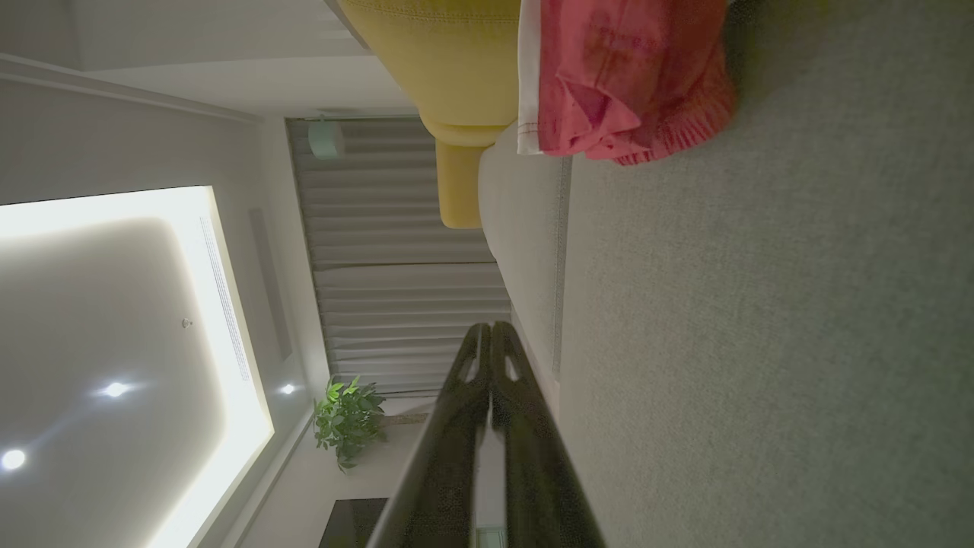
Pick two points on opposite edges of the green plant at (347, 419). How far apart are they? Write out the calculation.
Physical size ≈ 71.3 cm
Edges: (317, 446), (377, 395)
Size in pixels = √((377 - 317)² + (446 - 395)²) = 79 px
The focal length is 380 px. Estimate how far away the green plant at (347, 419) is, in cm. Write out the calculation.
Distance from the camera = focal length · physical size / size in pixels = 380 · 71.3 / 79 = 343.0 cm
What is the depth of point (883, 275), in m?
0.102
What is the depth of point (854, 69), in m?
0.104
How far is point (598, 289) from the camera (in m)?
0.297
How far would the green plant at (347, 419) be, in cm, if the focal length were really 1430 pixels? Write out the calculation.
Distance from the camera = focal length · physical size / size in pixels = 1430 · 71.3 / 79 = 1290.6 cm
